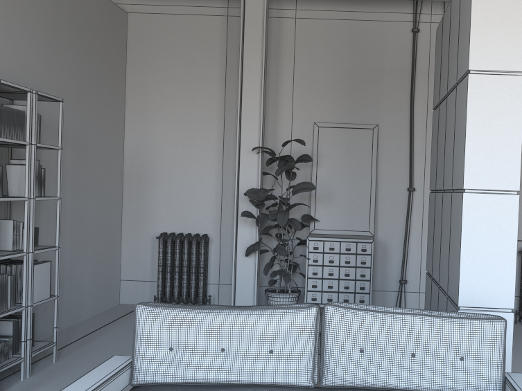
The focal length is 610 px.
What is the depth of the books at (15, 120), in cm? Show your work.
Opposite edges: (14, 105), (14, 140)
Actual span ≈ 27.8 cm
Span in pixels = 140 − 105 = 35 px
Depth = focal length × actual span ÷ span in pixels = 610 × 27.8 ÷ 35 = 484.5 cm
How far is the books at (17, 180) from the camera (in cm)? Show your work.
Opposite edges: (15, 163), (16, 196)
Actual span ≈ 26.2 cm
Span in pixels = √((16 − 15)² + (196 − 163)²) = 33 px
Depth = focal length × actual span ÷ span in pixels = 610 × 26.2 ÷ 33 = 484.3 cm
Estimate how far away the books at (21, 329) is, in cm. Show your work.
Opposite edges: (18, 312), (18, 351)
Actual span ≈ 32.4 cm
Span in pixels = 351 − 312 = 39 px
Depth = focal length × actual span ÷ span in pixels = 610 × 32.4 ÷ 39 = 506.8 cm
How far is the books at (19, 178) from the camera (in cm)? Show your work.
Opposite edges: (22, 159), (22, 196)
Actual span ≈ 30.1 cm
Span in pixels = 196 − 159 = 37 px
Depth = focal length × actual span ÷ span in pixels = 610 × 30.1 ÷ 37 = 496.2 cm
